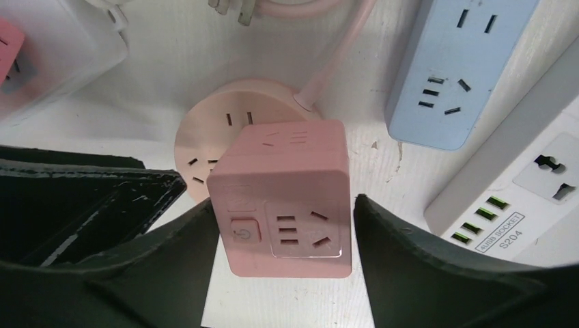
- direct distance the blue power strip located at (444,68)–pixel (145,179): 0.156 meters
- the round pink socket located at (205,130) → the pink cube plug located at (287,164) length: 0.081 meters
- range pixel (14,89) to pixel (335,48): 0.197 meters
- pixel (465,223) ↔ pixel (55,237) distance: 0.213 meters
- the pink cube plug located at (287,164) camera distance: 0.118 meters
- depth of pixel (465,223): 0.182 meters
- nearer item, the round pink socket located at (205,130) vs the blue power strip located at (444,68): the blue power strip
